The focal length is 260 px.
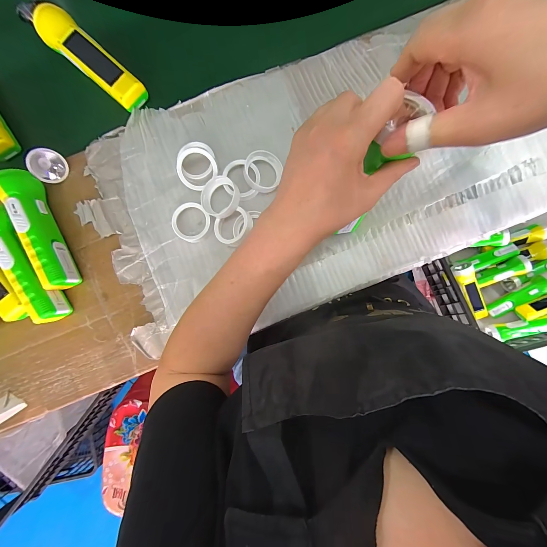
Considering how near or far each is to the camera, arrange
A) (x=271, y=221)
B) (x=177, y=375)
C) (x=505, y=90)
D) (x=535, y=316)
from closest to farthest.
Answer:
(x=505, y=90) → (x=271, y=221) → (x=177, y=375) → (x=535, y=316)

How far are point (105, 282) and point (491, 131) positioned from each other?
0.435 m

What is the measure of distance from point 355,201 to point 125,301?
330 millimetres

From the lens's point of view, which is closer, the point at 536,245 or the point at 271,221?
the point at 271,221

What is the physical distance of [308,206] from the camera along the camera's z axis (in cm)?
20.3

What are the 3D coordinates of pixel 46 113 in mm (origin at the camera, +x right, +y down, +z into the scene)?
(-352, -247, 420)

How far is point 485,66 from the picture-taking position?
14.7 centimetres

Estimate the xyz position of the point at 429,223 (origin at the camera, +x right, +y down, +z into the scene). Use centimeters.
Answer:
(21.6, -6.9, 35.0)

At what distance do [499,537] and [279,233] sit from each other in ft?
0.667

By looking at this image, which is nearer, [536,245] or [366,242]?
[366,242]

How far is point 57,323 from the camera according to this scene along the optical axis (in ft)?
1.180

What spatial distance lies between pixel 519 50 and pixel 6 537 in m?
1.671

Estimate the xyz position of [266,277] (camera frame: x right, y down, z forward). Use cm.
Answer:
(-0.6, 0.4, 23.1)

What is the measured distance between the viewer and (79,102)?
0.467 m

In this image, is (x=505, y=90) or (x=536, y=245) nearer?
(x=505, y=90)

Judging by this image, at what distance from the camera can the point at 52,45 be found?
34.7 centimetres

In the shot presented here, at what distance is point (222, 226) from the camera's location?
365mm

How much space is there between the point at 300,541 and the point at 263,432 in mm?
50

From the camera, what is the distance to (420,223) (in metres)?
0.350

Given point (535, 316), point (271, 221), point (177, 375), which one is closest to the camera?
point (271, 221)

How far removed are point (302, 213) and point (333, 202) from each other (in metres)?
0.026

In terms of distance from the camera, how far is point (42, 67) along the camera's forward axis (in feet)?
1.416

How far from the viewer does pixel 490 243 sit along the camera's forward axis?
28.22 inches
